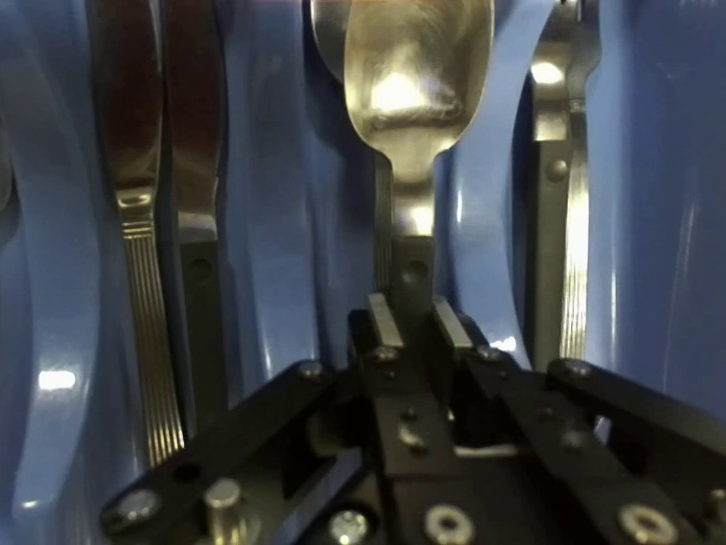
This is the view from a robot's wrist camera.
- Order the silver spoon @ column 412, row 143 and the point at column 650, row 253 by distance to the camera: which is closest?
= silver spoon @ column 412, row 143
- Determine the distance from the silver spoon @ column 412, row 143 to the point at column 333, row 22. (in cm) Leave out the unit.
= 4.5
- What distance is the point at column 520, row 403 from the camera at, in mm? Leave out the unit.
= 104
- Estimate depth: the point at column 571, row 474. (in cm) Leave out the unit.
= 8.4
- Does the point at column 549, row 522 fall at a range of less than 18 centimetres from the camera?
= yes
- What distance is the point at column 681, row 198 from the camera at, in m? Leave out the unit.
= 0.176
